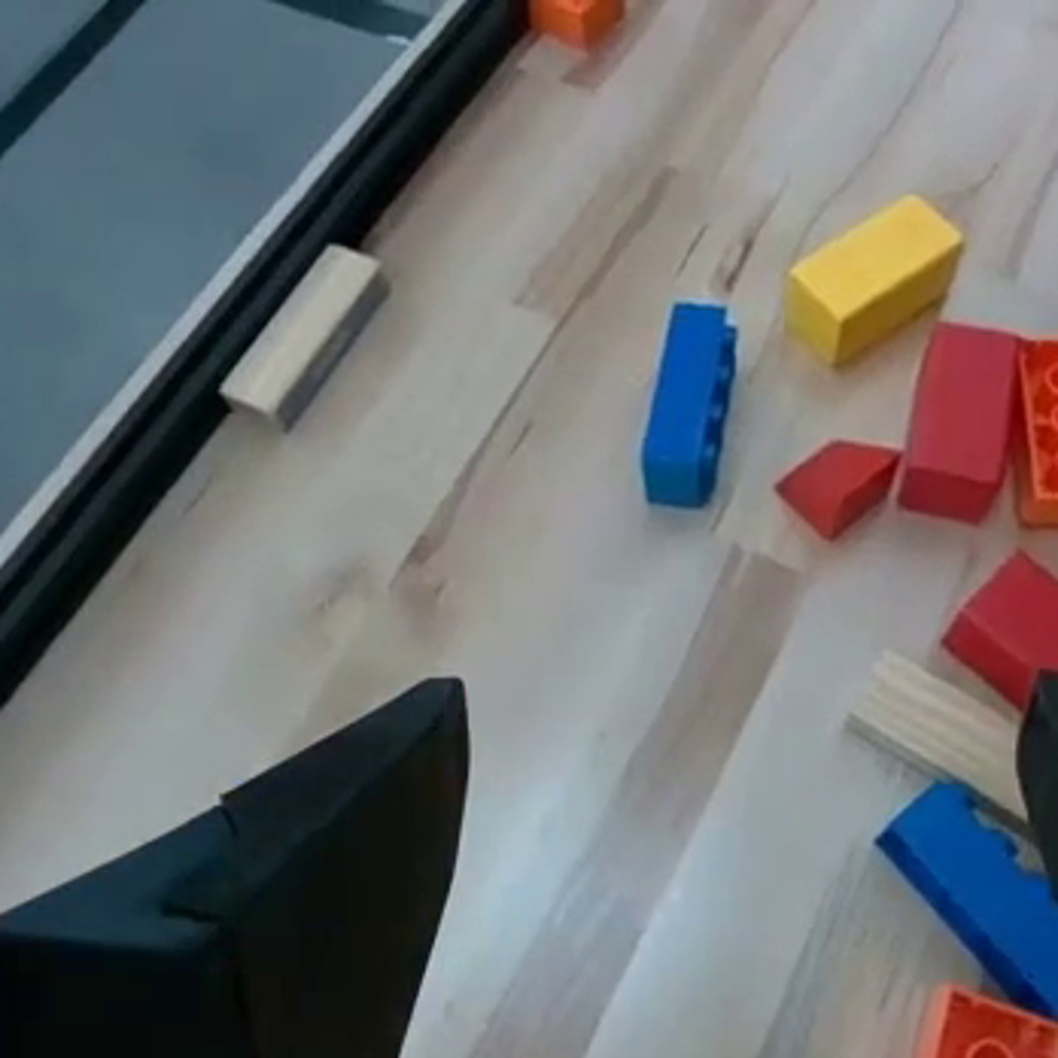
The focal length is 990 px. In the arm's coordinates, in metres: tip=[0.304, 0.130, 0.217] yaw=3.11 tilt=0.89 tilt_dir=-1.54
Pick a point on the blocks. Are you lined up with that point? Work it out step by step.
Blocks: at (1004, 427)
Going straight down, the gripper lands at: (737, 983)
Gap right in the picture ≈ 0.095 m
Gap up in the picture ≈ 0.164 m
Picture right, in the arm's axes = (cos(yaw), sin(yaw)) = (cos(3.11), sin(3.11)) = (-1.000, 0.032)
Picture up, in the arm's axes = (-sin(yaw), cos(yaw)) = (-0.032, -1.000)
Move = gap right · picture right + gap up · picture up = 0.095 · (-1.000, 0.032) + 0.164 · (-0.032, -1.000) = (-0.100, -0.161) m
New position = tip + move = (0.304, 0.130) + (-0.100, -0.161) = (0.204, -0.031) m
Distance to move = √((-0.100)² + (-0.161)²) = 0.190 m
Lined up (within 0.02 m)? 0.190 ≥ 0.02, so no
